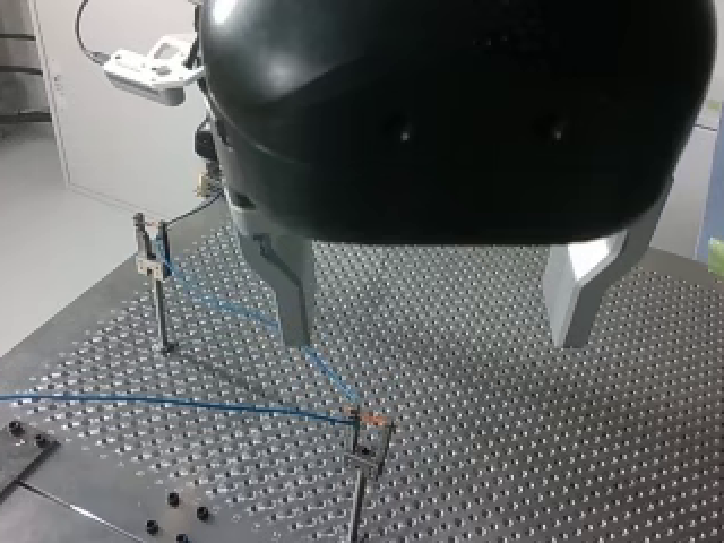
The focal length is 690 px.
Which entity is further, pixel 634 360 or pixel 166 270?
pixel 634 360

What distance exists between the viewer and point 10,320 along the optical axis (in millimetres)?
1748

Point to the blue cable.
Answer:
(222, 306)

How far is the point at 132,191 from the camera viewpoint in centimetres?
210.4

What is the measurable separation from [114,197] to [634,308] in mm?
1703

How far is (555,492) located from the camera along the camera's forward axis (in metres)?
0.66

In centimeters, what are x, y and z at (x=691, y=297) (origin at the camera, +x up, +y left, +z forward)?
(-3.6, -44.9, 93.0)

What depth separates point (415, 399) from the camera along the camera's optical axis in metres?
0.73

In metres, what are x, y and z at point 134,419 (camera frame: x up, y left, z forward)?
(-0.145, 0.222, 0.677)

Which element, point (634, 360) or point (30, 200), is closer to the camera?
point (634, 360)

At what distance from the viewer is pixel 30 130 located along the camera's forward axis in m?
2.49

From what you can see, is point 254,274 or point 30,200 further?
point 30,200

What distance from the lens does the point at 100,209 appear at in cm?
215.4

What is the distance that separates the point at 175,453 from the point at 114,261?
4.687ft

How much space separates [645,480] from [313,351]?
36.3 centimetres

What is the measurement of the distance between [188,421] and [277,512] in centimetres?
13.5

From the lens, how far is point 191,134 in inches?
74.56

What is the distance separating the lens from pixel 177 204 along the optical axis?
6.770ft
